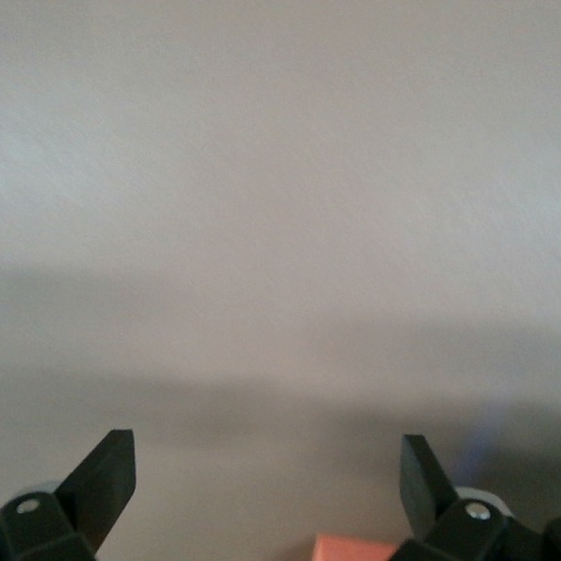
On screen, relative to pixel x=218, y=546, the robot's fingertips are higher.
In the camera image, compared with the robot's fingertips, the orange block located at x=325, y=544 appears lower.
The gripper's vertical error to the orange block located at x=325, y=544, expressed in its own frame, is 96 millimeters down.
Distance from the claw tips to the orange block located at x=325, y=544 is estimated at 134 millimeters.
